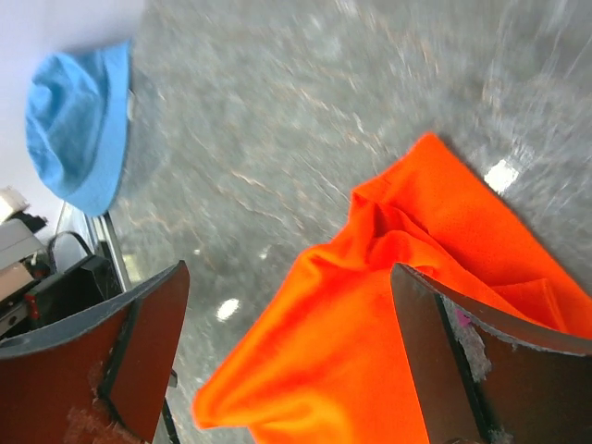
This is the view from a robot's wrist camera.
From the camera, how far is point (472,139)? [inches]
7.1
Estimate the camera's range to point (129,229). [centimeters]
49.5
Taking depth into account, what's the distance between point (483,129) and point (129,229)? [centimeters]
45.3
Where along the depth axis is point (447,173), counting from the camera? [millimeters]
183
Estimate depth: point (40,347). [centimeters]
6.9
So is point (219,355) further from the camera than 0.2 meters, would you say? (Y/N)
Y
